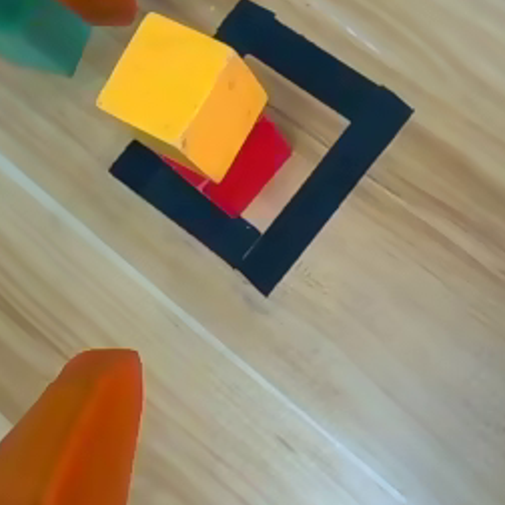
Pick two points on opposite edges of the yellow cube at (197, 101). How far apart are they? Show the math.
Physical size ≈ 5.4 cm
Edge pixels: (120, 56), (250, 132)
Size in the image = √((250 - 120)² + (132 - 56)²) = 151 px
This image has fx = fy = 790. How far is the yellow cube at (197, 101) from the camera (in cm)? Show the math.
Distance from the camera = focal length · physical size / size in the image = 790 · 5.4 / 151 = 28.3 cm
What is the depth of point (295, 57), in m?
0.355
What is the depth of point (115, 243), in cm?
36.2
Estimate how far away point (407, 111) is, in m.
0.338
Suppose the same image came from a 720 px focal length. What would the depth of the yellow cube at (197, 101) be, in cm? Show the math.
Distance from the camera = focal length · physical size / size in the image = 720 · 5.4 / 151 = 25.7 cm
